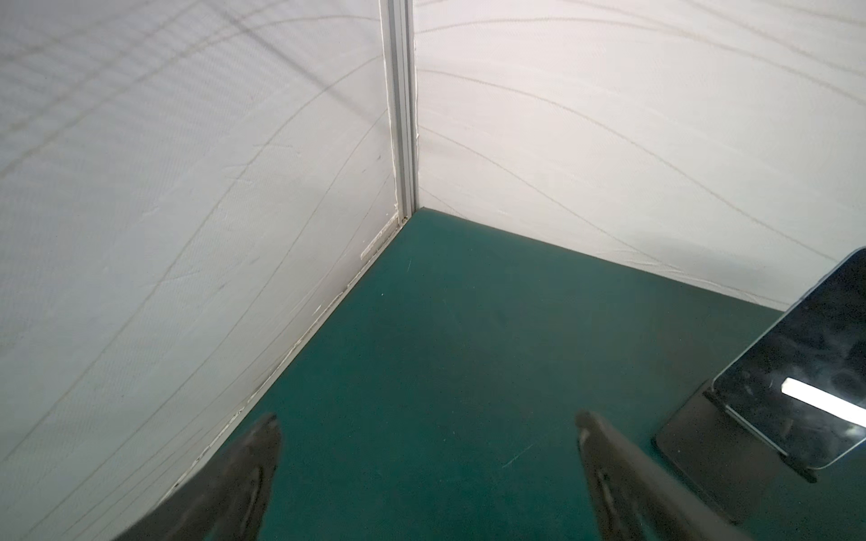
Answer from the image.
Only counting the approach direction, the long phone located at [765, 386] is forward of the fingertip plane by 10.3 centimeters.
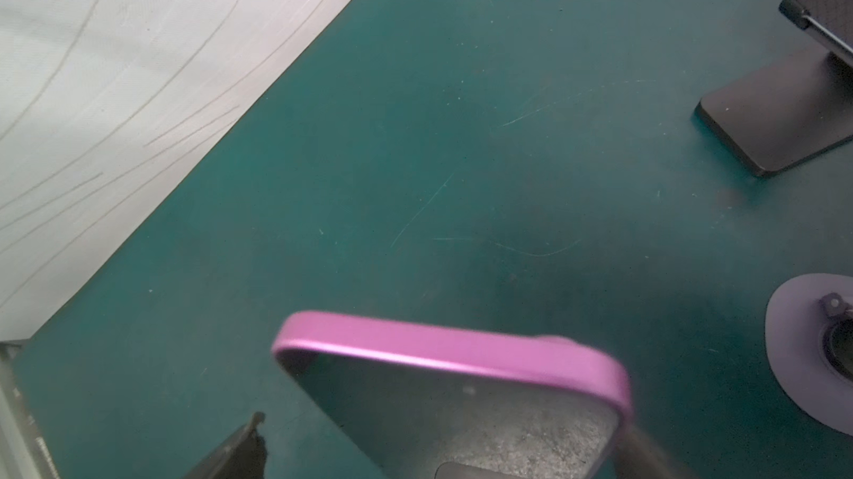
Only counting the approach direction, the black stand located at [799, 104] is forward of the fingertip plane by 19.9 centimeters.
